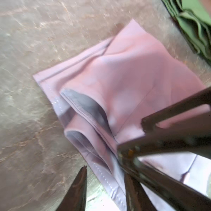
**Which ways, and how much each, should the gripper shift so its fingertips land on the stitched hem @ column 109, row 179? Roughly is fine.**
Right: 4 mm, down: 56 mm and forward: 30 mm

